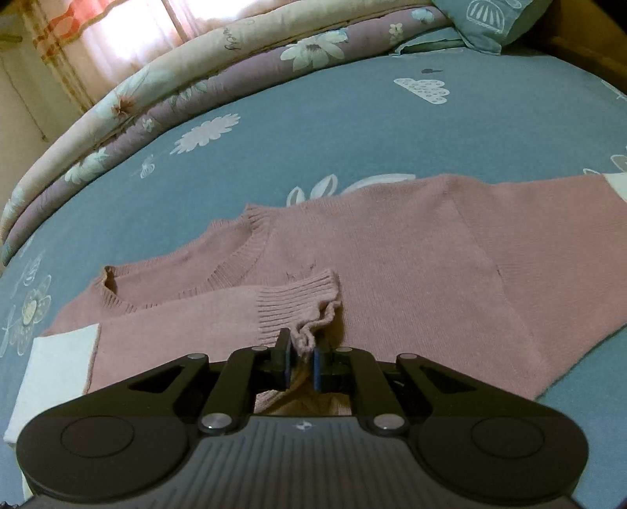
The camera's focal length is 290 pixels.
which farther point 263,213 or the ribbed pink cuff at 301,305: Point 263,213.
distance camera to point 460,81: 34.0cm.
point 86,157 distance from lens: 64.8cm.
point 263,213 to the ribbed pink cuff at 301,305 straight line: 11.6cm.
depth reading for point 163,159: 48.7cm.
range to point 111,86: 152.4cm.
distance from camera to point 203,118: 59.0cm.
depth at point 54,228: 56.9cm.
